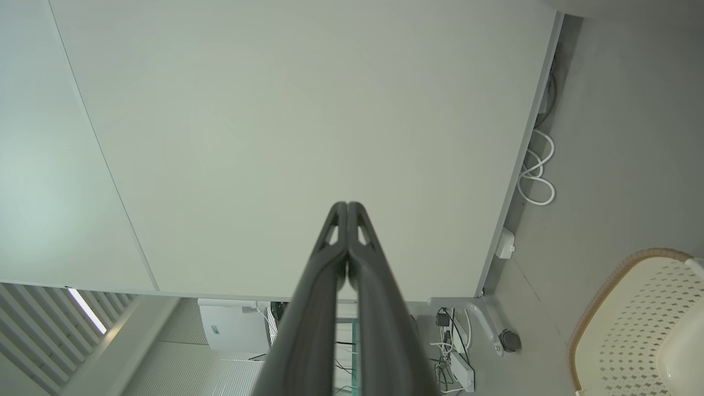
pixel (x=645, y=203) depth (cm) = 44.8
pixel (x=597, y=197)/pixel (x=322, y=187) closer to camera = pixel (x=597, y=197)
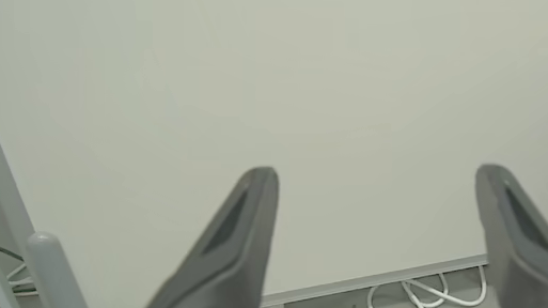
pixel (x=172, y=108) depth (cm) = 68.3
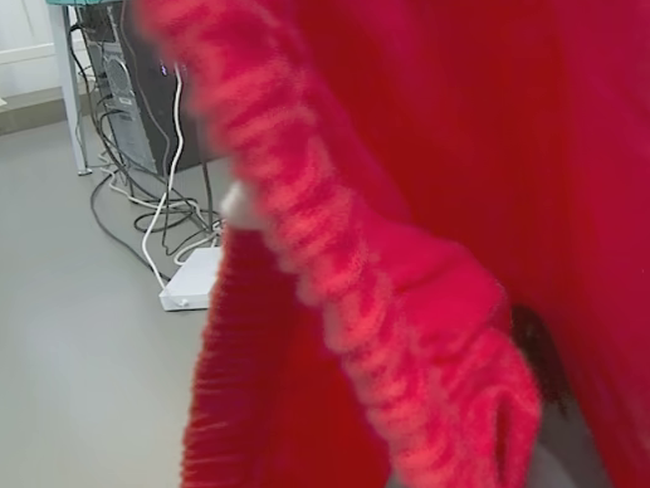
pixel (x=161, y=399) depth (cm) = 98.8
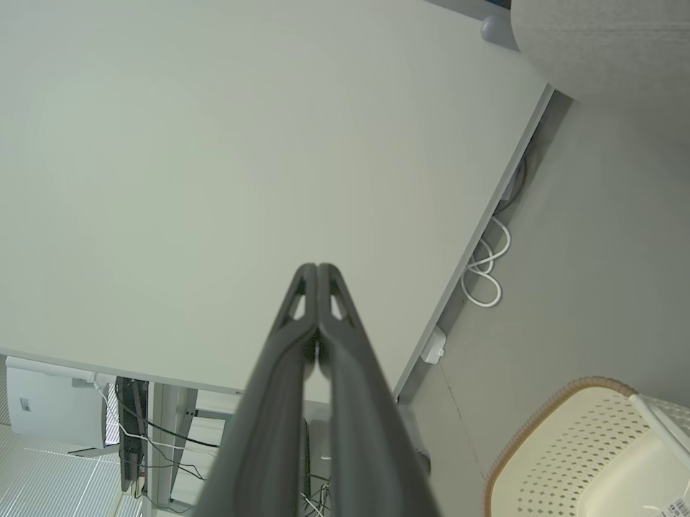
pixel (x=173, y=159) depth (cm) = 63.8
